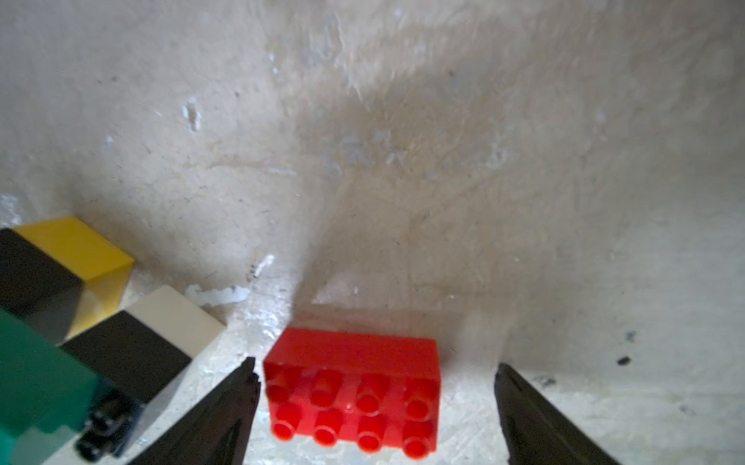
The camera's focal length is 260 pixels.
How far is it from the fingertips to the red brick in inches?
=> 0.3
